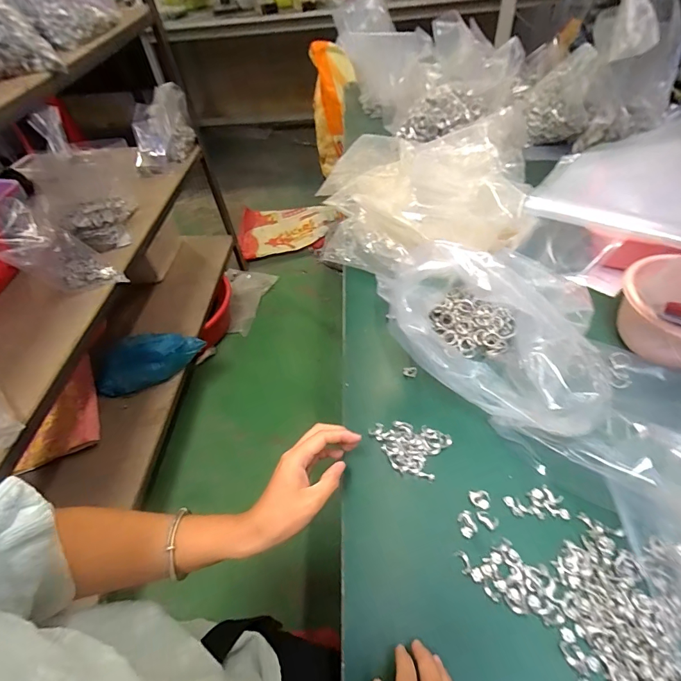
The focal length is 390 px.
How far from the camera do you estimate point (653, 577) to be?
34.5 centimetres

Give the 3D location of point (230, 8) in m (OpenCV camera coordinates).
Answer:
(-0.507, -1.533, 1.782)

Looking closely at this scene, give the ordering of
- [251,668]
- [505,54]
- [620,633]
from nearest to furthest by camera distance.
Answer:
[620,633] → [251,668] → [505,54]

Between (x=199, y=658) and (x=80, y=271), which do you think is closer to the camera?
(x=199, y=658)

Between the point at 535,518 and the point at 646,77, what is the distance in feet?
2.764

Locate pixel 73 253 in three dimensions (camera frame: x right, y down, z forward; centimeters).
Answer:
(-62.9, -20.5, 91.0)

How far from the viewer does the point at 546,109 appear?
82.2 cm

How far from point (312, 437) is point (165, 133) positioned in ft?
4.130

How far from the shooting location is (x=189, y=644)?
33.9 centimetres

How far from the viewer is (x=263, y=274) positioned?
5.757ft

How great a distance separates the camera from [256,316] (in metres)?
1.615

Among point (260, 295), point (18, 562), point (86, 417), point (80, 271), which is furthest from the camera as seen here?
point (260, 295)

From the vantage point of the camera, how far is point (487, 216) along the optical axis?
2.071 ft

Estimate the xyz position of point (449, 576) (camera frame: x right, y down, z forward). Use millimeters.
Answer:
(101, 219, 358)

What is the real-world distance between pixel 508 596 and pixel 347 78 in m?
1.422

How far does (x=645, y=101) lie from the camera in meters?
0.769

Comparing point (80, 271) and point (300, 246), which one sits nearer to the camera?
point (80, 271)

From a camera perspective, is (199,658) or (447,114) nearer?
(199,658)

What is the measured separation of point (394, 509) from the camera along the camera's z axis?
39.9cm

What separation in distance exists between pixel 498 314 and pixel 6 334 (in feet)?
3.185

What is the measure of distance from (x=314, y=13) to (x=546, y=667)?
2222 mm

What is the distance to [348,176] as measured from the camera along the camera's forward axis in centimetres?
84.1

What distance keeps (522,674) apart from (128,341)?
1.142 metres
